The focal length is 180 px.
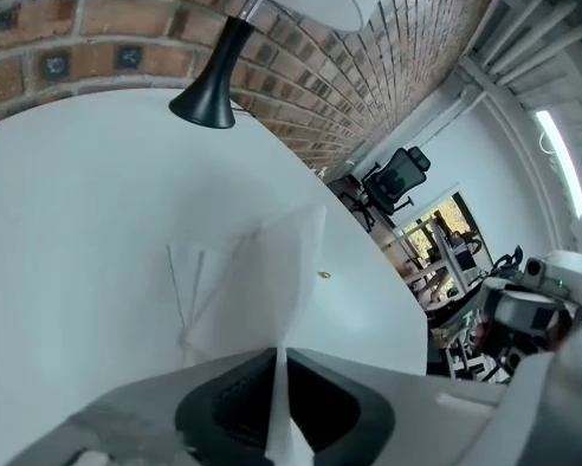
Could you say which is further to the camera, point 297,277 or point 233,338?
point 297,277

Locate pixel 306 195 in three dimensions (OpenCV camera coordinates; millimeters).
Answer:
(22, -51, 244)

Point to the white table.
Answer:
(32, 258)

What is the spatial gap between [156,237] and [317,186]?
9.38 inches

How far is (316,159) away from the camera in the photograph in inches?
45.11

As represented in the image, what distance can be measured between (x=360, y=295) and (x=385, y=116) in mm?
1852

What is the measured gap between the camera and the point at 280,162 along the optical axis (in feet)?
0.846

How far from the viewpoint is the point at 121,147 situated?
0.116m

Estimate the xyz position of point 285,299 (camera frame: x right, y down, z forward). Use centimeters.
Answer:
(-0.4, 5.1, 12.9)

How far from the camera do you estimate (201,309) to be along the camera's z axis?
0.099 metres

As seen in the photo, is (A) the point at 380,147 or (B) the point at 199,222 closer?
(B) the point at 199,222

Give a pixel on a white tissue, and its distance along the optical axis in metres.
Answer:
[256,292], 0.122 metres

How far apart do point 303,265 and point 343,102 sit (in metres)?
0.884

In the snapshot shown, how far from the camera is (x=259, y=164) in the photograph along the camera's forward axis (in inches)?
8.66

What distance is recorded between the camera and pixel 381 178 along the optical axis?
2.272 m

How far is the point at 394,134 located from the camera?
255.5 centimetres

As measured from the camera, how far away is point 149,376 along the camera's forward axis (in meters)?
0.054

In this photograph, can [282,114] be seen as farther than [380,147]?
No

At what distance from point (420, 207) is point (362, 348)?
3.340 m
